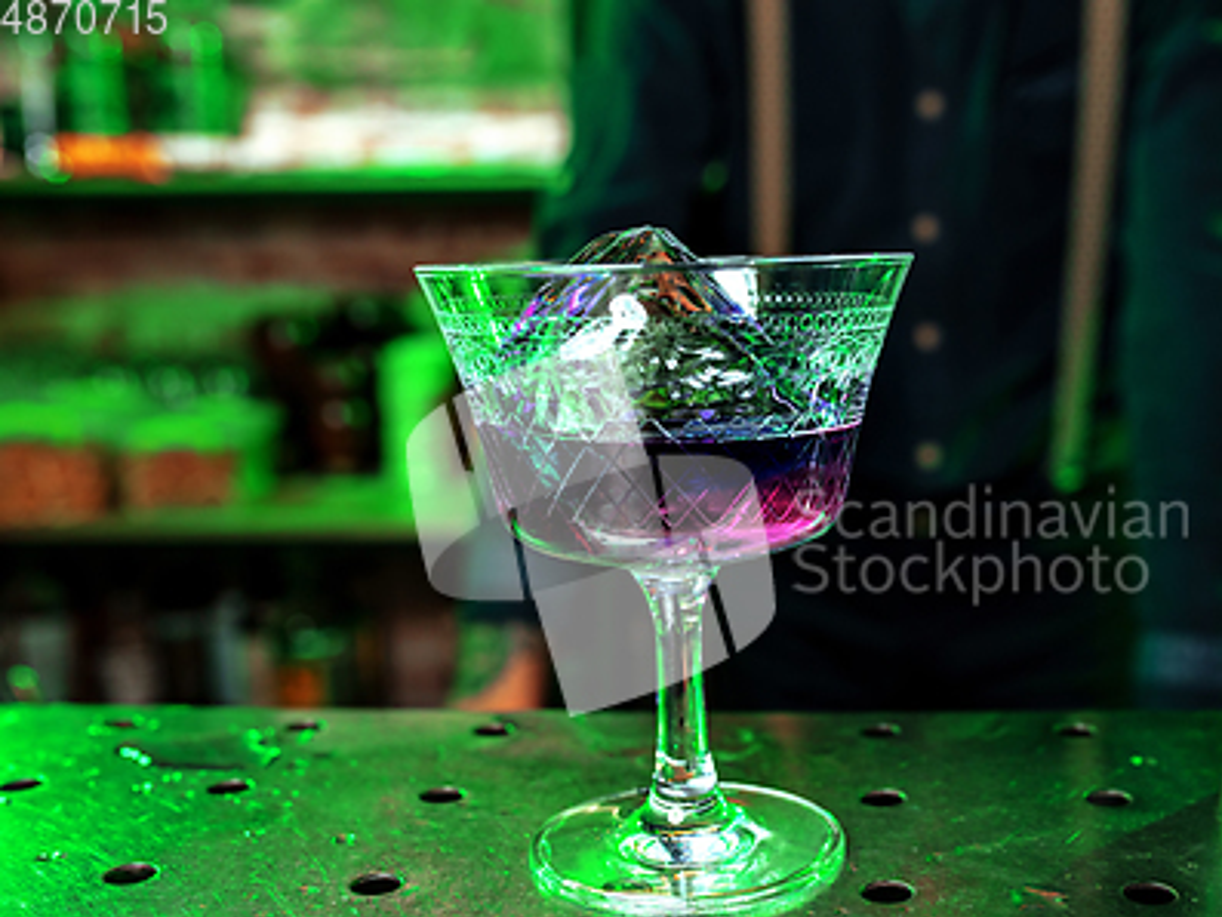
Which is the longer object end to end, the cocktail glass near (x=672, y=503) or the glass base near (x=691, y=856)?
the cocktail glass
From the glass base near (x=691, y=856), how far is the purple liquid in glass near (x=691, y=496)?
around 81 mm
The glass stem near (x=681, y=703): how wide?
around 9 mm
